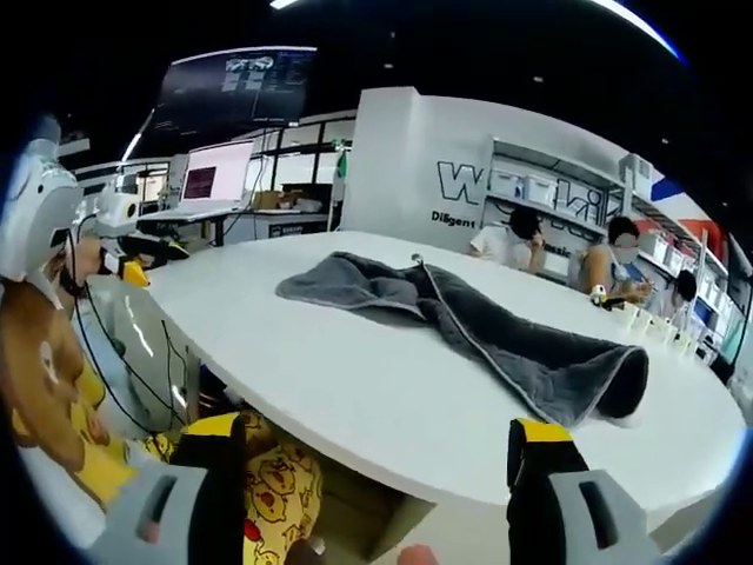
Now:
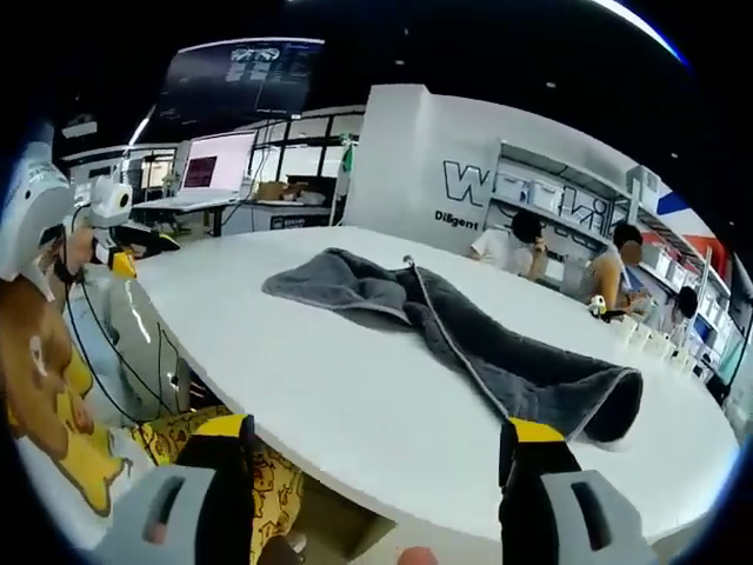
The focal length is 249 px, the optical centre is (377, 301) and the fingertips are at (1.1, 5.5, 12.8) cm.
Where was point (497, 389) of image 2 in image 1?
[513, 373]
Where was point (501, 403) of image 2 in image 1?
[519, 385]
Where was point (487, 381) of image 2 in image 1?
[503, 367]
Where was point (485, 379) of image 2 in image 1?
[501, 365]
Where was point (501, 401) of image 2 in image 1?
[519, 384]
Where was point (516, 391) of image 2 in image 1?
[531, 375]
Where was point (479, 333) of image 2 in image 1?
[491, 322]
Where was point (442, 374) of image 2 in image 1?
[459, 364]
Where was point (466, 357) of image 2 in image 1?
[481, 345]
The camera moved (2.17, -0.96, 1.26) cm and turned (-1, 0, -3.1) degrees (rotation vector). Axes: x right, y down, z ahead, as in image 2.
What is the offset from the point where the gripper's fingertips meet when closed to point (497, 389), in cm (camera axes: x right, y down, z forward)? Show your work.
In image 1: (513, 373)
Lens distortion: significant, but it mostly cancels in the depth
With the camera's turn undone = (513, 373) rotated by (1, 0, 3.1) degrees = (508, 376)
Disparity in y = 376 - 389 = -13 px
Pixels from centre = 376 - 301 = 75 px
Depth = (focal length · move down - pixels from centre · move ahead) / disparity = (249 · (-0.96) - 75 · 1.26) / (-13) = (-239.04 - 94.5) / (-13) = -333.54 / (-13) = 25.7 cm
Right of the camera ≈ 14.2 cm
Down from the camera ≈ 10.4 cm
Offset = (right, down, depth) - fingertips = (14.2, 10.4, 25.7) - (1.1, 5.5, 12.8) = (13.1, 4.9, 12.9) cm
Between the fingers? no
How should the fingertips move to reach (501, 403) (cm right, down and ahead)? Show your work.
In image 1: (519, 385)
Lens distortion: significant, but it mostly cancels in the depth
With the camera's turn undone = (519, 385) rotated by (1, 0, 3.1) degrees = (514, 388)
Disparity in y = 388 - 403 = -15 px
Pixels from centre = 388 - 301 = 87 px
Depth = (focal length · move down - pixels from centre · move ahead) / disparity = (249 · (-0.96) - 87 · 1.26) / (-15) = (-239.04 - 109.62) / (-15) = -348.66 / (-15) = 23.2 cm
Right of the camera ≈ 13.6 cm
Down from the camera ≈ 11.2 cm
Offset = (right, down, depth) - fingertips = (13.6, 11.2, 23.2) - (1.1, 5.5, 12.8) = (12.5, 5.7, 10.4) cm
Between the fingers? no
